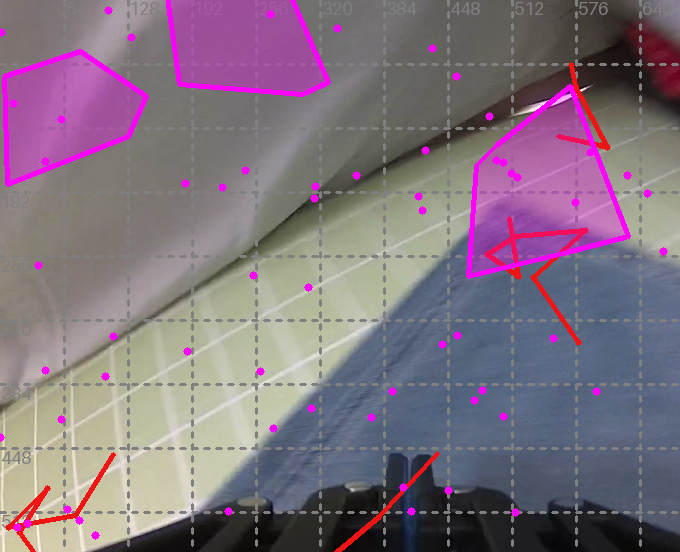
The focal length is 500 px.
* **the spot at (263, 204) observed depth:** 32.1 centimeters.
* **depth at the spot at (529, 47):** 33.6 centimeters.
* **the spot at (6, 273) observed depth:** 25.9 centimeters.
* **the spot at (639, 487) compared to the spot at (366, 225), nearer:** The spot at (639, 487).
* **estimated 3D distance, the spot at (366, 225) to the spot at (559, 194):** 12.8 centimeters.
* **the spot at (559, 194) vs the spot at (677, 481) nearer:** The spot at (677, 481).
